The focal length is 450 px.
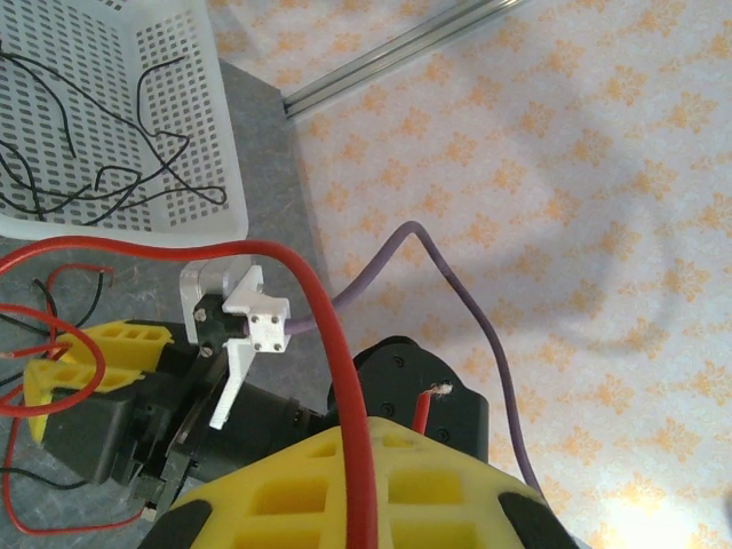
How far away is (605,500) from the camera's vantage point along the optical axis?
652mm

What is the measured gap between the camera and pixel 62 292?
413 mm

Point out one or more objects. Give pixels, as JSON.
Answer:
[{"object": "red cable", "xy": [310, 285]}]

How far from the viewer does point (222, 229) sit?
0.49 meters

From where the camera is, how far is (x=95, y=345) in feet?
0.78

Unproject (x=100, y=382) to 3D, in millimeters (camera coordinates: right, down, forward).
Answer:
(-125, 51, 214)

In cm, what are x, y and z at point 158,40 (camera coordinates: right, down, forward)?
(-24.2, -28.1, 53.3)

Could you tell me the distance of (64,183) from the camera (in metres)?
0.43

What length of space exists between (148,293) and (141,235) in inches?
5.20

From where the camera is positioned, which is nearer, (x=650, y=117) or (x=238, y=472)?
(x=238, y=472)

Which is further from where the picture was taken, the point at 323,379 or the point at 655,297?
the point at 323,379

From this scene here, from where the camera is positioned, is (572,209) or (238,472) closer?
(238,472)

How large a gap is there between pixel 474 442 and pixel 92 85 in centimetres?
52.7

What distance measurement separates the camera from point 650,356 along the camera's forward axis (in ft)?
2.04

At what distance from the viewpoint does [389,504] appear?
0.201 ft

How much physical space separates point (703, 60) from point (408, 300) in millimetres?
532

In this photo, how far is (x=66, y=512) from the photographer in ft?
1.22

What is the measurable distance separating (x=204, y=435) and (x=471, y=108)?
677 millimetres
